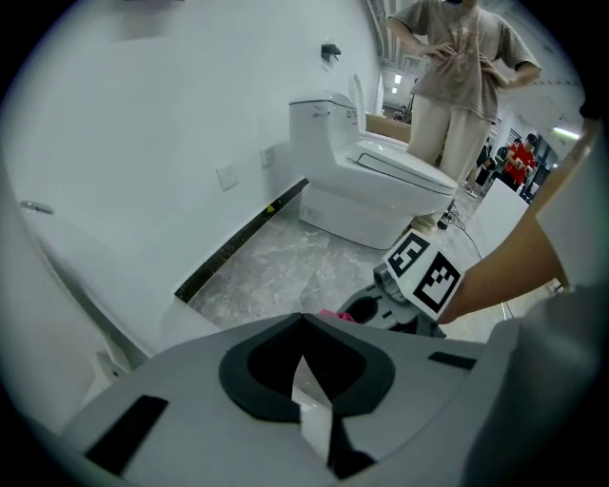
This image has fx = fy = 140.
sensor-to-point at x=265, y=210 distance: 80.2 cm
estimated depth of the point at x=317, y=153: 50.2 cm
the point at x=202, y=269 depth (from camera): 53.6 cm
